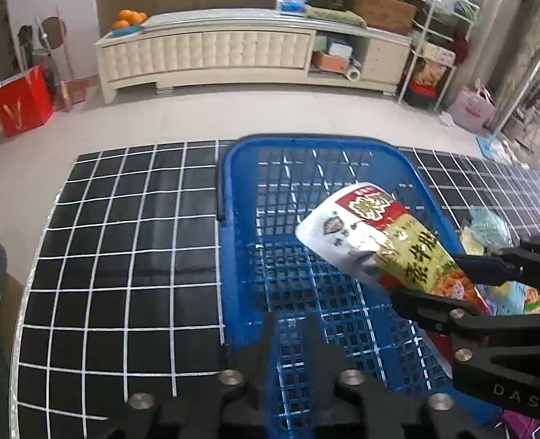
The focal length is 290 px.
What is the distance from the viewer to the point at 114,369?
0.728 feet

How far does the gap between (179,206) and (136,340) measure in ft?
0.570

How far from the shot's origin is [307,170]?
0.900 feet

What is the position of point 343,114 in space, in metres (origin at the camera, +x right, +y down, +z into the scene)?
(0.364, -0.539, 1.372)

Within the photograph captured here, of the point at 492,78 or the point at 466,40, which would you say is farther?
the point at 492,78

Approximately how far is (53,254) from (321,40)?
1529mm

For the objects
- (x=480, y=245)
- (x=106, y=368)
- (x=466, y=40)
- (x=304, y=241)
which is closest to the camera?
(x=304, y=241)

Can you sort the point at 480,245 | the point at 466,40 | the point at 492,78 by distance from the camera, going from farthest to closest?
the point at 492,78 → the point at 466,40 → the point at 480,245

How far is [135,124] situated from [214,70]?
18.99 inches

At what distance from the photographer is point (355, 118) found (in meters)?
1.364

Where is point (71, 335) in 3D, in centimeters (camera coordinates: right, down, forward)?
(-21.3, 11.5, 23.6)

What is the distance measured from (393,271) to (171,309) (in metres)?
0.219

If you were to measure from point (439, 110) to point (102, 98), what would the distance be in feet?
6.824

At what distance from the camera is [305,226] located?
174 mm

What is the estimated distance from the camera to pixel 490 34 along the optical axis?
1.089 meters

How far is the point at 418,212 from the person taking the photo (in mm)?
229

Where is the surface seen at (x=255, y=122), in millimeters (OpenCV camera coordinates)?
(-69, -434, 1252)

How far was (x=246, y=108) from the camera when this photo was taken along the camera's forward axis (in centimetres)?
132.1

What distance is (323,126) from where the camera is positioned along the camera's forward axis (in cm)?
128.0

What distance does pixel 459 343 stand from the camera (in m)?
0.092

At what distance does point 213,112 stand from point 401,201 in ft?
3.946

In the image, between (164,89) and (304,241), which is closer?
(304,241)
